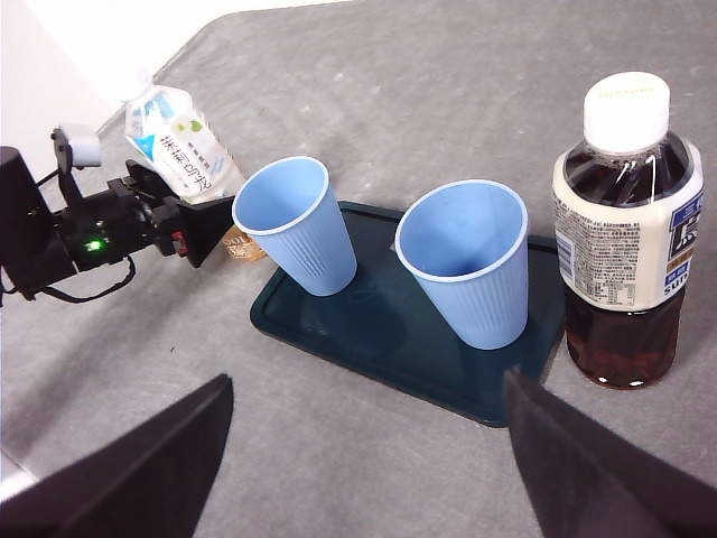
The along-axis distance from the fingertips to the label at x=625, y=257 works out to 4.4 inches.
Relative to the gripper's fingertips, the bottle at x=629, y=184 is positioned 4.2 inches right, 1.1 inches up and 4.1 inches forward.
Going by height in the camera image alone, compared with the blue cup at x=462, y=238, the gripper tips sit lower.
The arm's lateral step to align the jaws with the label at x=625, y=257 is 4.6 inches right.
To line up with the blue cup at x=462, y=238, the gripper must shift right.
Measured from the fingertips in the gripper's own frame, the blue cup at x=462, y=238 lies 2.7 inches right, 1.6 inches down and 9.7 inches forward.
